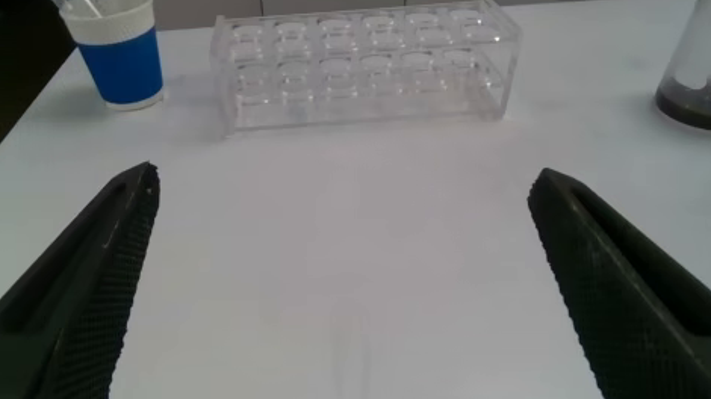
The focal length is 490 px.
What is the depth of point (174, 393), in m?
0.242
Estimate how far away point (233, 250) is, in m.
0.314
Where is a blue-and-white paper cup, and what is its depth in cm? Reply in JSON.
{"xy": [114, 37], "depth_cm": 40.5}
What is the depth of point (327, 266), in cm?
29.8
